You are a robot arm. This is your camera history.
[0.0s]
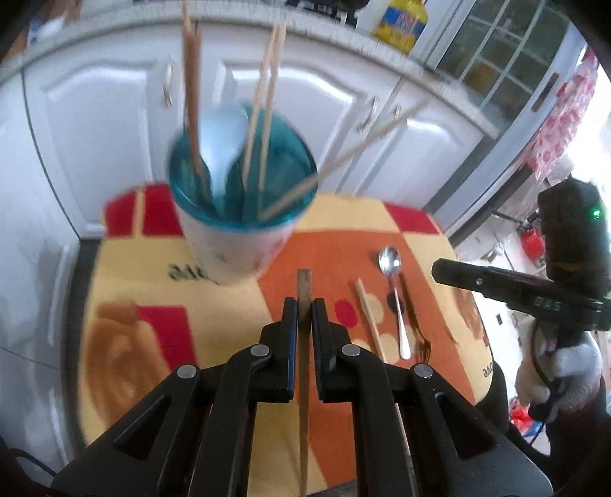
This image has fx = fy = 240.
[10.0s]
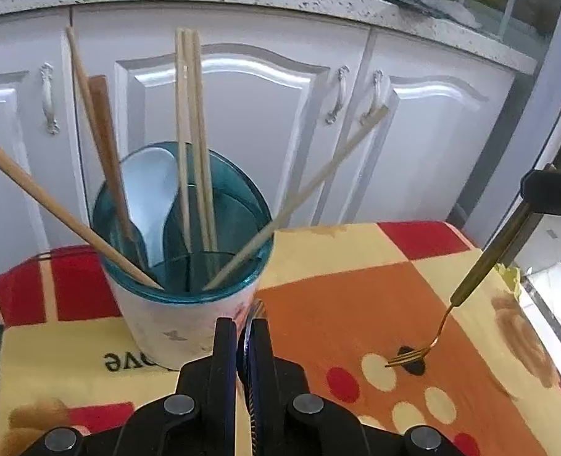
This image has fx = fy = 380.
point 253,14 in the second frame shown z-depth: 46.8 cm.
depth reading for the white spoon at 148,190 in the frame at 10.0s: 26.6 cm.
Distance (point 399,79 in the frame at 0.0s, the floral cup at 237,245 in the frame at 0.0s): 53.0 cm.
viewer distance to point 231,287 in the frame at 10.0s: 22.3 cm.
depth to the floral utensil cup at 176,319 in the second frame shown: 22.1 cm.
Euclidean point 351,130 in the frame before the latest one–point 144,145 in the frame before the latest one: 50.2 cm.
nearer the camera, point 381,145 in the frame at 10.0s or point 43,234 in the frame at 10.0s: Point 43,234 in the frame at 10.0s.
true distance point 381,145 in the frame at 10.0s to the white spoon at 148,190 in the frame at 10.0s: 57.0 cm.
